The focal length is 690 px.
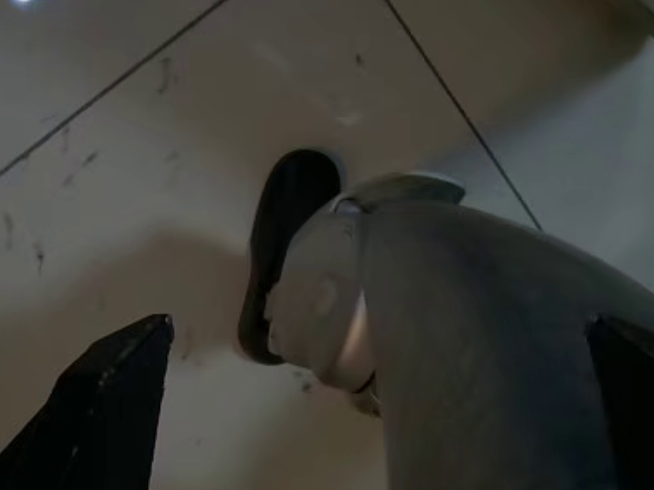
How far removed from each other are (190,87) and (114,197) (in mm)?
110

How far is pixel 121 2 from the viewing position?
0.55 m

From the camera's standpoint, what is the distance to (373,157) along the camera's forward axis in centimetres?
60.2

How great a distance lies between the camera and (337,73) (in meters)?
0.59

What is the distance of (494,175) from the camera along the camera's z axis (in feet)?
2.05

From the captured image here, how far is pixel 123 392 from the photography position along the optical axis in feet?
0.30

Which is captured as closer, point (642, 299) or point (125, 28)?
point (642, 299)

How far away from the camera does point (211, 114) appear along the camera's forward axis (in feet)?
1.88

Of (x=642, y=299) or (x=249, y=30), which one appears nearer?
(x=642, y=299)

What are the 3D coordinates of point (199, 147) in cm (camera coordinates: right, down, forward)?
(-10.5, -8.0, 57.4)

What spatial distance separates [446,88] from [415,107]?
1.32 inches

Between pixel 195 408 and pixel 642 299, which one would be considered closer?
pixel 642 299

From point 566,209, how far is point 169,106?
365mm

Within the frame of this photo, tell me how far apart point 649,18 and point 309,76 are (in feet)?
0.95

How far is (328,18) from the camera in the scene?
58.2cm

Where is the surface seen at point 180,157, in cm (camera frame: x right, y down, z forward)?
(-12.1, -7.2, 57.3)

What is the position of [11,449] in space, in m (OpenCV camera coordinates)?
(-0.036, 0.023, 0.078)

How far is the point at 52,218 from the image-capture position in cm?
56.1

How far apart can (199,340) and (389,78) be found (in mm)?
277

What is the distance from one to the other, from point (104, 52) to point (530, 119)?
370mm

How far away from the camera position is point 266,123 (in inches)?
22.89
